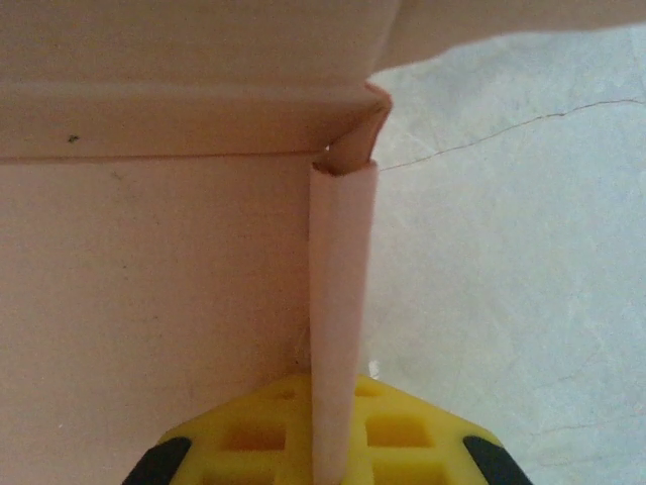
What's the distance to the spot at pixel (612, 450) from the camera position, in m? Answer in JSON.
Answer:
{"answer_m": 0.121}
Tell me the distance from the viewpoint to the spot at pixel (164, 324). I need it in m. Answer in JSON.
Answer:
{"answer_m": 0.080}
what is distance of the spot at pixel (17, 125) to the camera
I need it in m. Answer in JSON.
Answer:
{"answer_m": 0.066}
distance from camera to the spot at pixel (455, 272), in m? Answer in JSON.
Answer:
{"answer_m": 0.095}
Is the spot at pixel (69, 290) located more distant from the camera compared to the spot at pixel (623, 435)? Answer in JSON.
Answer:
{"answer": false}
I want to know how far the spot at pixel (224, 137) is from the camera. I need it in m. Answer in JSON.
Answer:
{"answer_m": 0.071}
